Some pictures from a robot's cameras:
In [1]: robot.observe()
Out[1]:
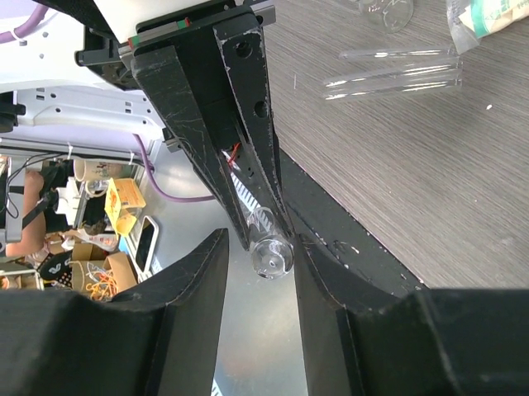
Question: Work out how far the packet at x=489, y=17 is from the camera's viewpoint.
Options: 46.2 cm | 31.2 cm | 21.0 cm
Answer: 31.2 cm

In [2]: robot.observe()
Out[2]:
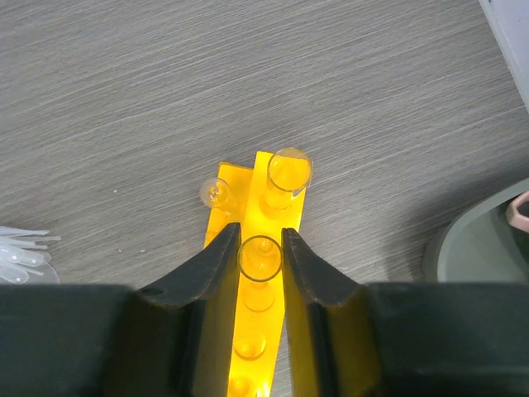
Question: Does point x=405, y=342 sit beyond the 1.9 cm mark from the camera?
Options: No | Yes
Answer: Yes

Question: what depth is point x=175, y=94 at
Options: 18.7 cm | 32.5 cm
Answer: 32.5 cm

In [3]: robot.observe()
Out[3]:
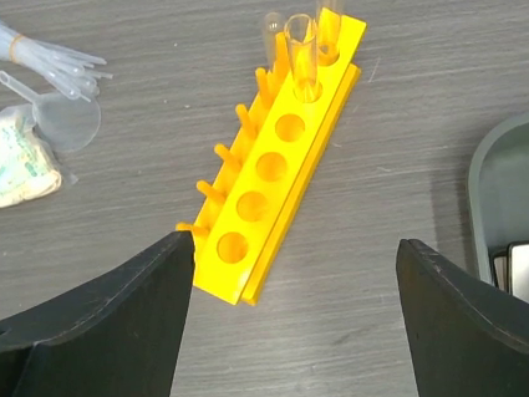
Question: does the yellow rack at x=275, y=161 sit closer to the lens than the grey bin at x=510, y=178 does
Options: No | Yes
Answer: Yes

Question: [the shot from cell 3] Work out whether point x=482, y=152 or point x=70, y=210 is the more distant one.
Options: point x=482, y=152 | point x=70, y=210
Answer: point x=70, y=210

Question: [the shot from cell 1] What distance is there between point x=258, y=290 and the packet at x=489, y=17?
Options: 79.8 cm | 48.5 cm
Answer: 48.5 cm

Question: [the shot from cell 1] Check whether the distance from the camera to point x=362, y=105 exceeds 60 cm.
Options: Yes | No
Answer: No

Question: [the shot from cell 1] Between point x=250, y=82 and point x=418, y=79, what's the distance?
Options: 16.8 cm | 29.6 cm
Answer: 29.6 cm

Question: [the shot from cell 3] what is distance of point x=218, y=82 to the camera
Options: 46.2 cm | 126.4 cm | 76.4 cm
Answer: 46.2 cm

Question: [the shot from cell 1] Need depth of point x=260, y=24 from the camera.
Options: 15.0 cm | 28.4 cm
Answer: 15.0 cm

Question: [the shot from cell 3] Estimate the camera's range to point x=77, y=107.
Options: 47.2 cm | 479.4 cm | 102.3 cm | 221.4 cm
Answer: 47.2 cm

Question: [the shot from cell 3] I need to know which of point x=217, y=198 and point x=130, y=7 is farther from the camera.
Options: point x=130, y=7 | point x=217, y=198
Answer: point x=130, y=7

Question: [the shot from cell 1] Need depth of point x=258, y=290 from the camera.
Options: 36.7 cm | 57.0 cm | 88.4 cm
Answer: 57.0 cm

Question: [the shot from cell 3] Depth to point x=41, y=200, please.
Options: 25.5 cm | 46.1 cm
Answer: 46.1 cm

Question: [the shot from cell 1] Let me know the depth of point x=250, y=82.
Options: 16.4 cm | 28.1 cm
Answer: 16.4 cm

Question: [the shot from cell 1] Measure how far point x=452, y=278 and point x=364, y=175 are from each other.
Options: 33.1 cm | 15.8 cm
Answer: 15.8 cm

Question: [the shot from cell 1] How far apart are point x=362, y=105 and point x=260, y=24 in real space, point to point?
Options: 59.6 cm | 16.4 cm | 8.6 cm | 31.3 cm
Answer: 31.3 cm

